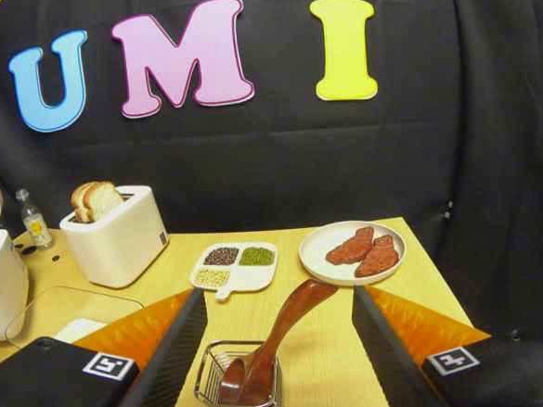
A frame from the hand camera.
From this vantage point, how far off is the spot at pixel (57,33)?
Answer: 0.546 m
Find which of the spot at pixel (124,248) and the spot at pixel (496,186) lies farther from the camera.
Answer: the spot at pixel (496,186)
Guess how far the spot at pixel (251,134) is from the lens.
Answer: 0.698 m
Say the depth of the spot at pixel (350,136).
Answer: 0.701 m
